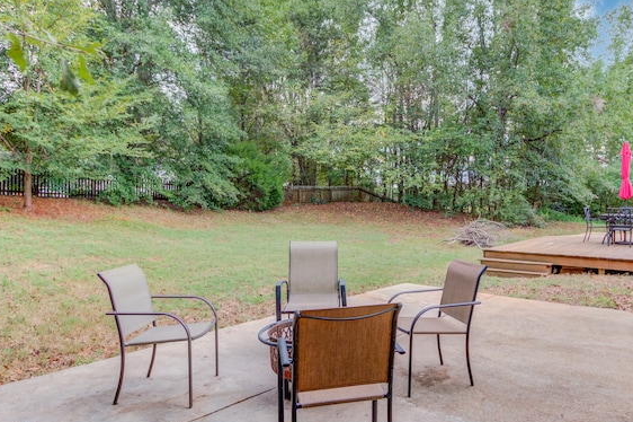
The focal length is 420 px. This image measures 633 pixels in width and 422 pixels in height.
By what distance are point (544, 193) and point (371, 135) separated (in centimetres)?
641

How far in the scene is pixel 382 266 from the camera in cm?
757

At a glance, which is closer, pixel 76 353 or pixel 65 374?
pixel 65 374

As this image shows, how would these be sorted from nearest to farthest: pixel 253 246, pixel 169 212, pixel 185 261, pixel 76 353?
pixel 76 353 → pixel 185 261 → pixel 253 246 → pixel 169 212

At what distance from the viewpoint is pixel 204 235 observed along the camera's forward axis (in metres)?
10.5

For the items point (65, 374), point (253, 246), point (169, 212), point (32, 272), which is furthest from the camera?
point (169, 212)

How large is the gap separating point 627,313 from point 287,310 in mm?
3589

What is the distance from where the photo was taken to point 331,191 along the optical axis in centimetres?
1811

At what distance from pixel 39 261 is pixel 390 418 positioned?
640 cm

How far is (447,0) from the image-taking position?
14706 mm

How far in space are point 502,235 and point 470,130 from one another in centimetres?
520

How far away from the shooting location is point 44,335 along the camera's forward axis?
4.01m

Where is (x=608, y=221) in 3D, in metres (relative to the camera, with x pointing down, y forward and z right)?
(0.20, 7.80, 5.48)

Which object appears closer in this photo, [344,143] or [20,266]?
[20,266]

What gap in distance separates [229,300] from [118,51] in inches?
421

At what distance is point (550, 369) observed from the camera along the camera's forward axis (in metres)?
2.94

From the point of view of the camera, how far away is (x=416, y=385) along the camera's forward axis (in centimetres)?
272

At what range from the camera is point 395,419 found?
2283 millimetres

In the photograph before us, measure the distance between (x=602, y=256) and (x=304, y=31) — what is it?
14.2 meters

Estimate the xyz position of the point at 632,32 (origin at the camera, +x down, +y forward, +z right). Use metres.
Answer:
(-7.33, 17.03, 12.97)

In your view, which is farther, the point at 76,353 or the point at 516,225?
the point at 516,225

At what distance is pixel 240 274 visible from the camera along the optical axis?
21.4 ft

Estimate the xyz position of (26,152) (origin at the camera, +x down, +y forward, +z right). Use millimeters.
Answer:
(-1319, 9810, -6591)
